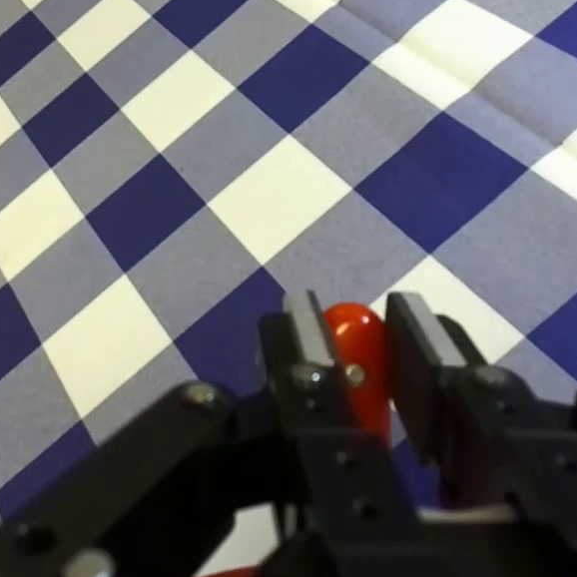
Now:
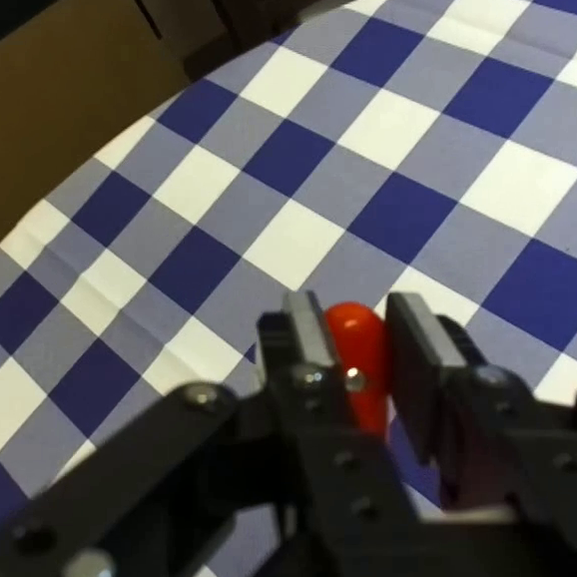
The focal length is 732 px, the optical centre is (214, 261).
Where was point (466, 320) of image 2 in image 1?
[71, 232]
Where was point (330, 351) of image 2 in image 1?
on the gripper
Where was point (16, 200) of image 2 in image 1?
out of view
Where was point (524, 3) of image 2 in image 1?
out of view
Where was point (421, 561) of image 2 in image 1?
on the gripper
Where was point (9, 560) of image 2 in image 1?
on the gripper
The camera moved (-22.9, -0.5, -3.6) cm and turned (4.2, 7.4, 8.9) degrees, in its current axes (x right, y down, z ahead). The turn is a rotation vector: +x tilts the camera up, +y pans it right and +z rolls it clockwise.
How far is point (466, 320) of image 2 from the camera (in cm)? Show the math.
Match in image 1: (71, 232)
Lens distortion: small
Corrected for the turn = (71, 232) rotated by (-4.2, -7.4, -8.9) degrees = (-29, 316)
Shift in x = -29 - 466 = -495 px
Pixels from centre = -29 - 214 = -243 px
Depth = (focal length * move right - pixels from centre * move ahead) / shift = (732 * (-22.9) - (-243) * (-3.6)) / (-495) = (-16762.8 - 874.8) / (-495) = -17637.6 / (-495) = 35.6 cm
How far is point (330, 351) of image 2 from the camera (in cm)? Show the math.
Match in image 1: it moves with the camera, so can't triangulate
Depth by eye: about 13.8 cm
